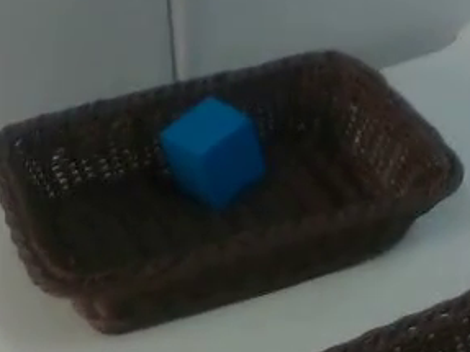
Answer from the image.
The longest visible dimension of the wicker basket at [105, 233] is 11.6 inches.
In reality, the blue cube is 2.6 inches wide.
